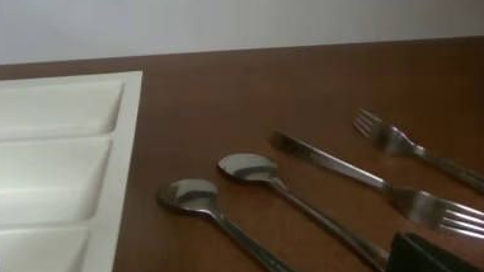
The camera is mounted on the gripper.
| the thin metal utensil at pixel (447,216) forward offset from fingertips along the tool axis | 18 cm |
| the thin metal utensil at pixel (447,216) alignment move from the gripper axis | right: 20 cm, down: 14 cm |
